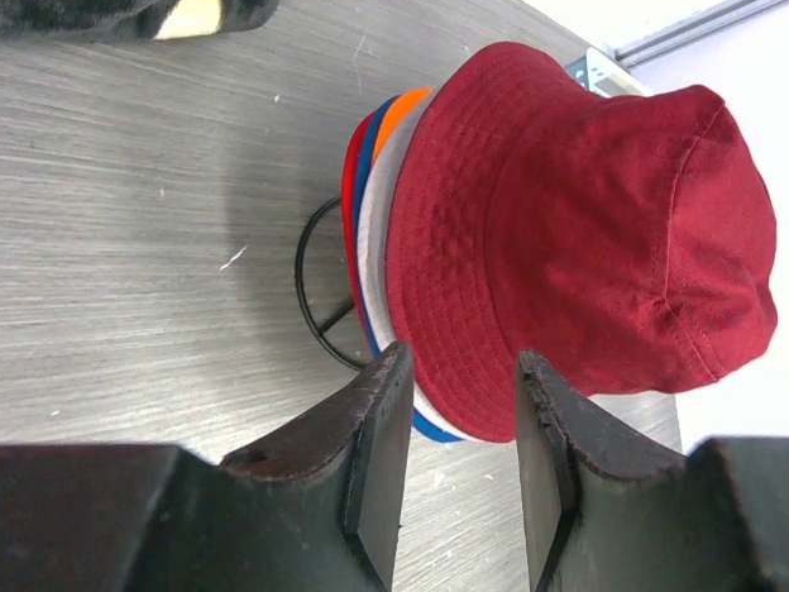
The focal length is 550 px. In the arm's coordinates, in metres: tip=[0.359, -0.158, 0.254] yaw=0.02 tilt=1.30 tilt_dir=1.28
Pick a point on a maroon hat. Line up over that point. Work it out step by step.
Maroon hat: at (582, 225)
Spot straight below the gripper: (154, 406)
Gap right in the picture ≈ 0.079 m
Gap up in the picture ≈ 0.066 m
Picture right, in the arm's axes = (cos(yaw), sin(yaw)) = (cos(0.02), sin(0.02)) = (1.000, 0.020)
Picture up, in the arm's axes = (-sin(yaw), cos(yaw)) = (-0.020, 1.000)
Move = gap right × picture right + gap up × picture up = 0.079 × (1.000, 0.020) + 0.066 × (-0.020, 1.000) = (0.078, 0.068) m
New position = tip + move = (0.359, -0.158) + (0.078, 0.068) = (0.437, -0.090) m
Length of the move = √(0.078² + 0.068²) = 0.103 m
Already lined up (within 0.02 m)? 0.103 ≥ 0.02, so no
